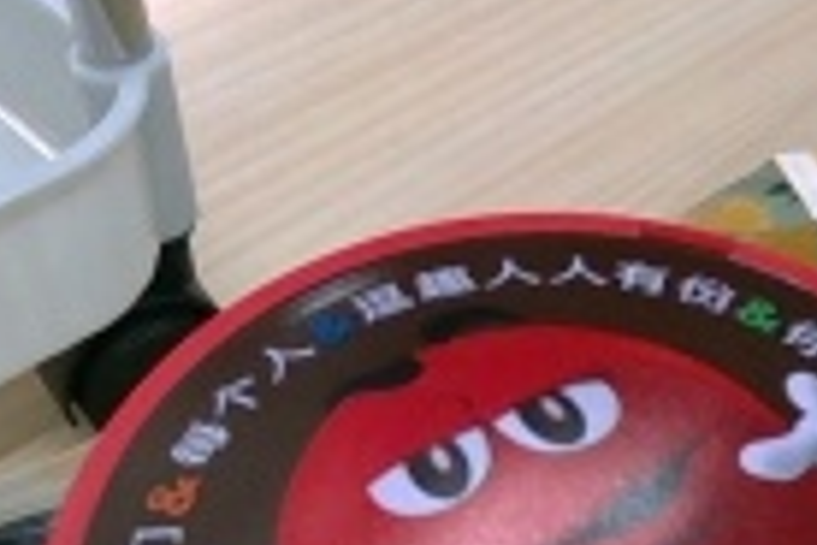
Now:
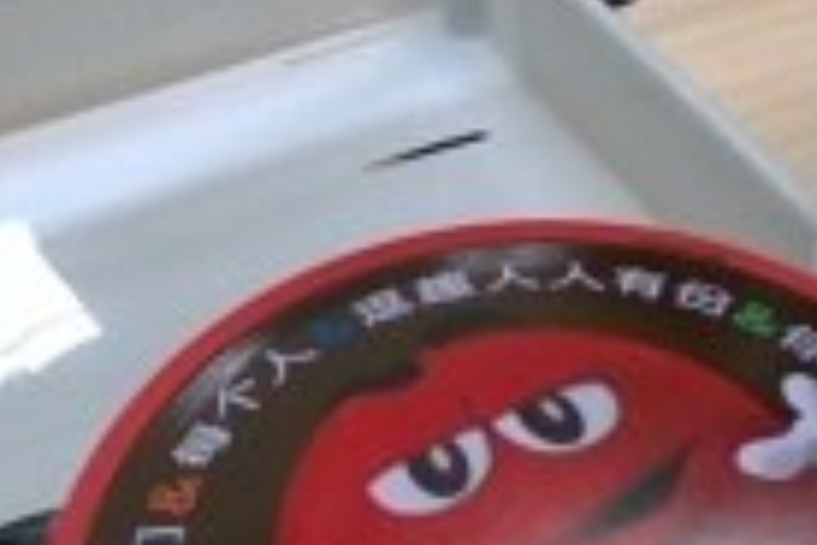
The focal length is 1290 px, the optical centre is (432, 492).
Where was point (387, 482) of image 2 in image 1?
moved
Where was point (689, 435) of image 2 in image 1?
moved
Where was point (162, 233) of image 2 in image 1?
out of view
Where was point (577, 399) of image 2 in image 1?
moved
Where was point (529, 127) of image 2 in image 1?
out of view
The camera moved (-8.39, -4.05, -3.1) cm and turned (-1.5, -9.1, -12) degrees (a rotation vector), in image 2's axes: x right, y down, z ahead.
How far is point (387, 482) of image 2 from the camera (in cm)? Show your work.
In image 1: it moved, so can't triangulate
Depth by eye ≈ 8.5 cm
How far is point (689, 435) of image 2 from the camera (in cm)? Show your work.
In image 1: it moved, so can't triangulate
Depth by eye ≈ 8.7 cm
